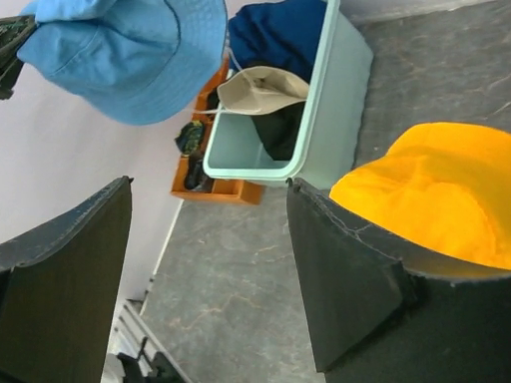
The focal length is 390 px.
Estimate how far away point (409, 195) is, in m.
0.264
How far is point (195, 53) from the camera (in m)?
0.383
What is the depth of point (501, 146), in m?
0.322
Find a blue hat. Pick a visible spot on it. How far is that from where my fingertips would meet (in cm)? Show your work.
Where the fingertips would meet: at (207, 189), depth ≈ 14.9 cm
Blue hat: at (129, 36), depth ≈ 37.4 cm
Ahead = object depth - fingertip depth = 37.4 - 14.9 = 22.5 cm
Right of the fingertips ≈ -7.8 cm
Down from the fingertips ≈ -12.1 cm
Distance = sqrt(ahead^2 + right^2 + down^2) = sqrt(22.5^2 + (-7.8)^2 + (-12.1)^2) = 26.7 cm
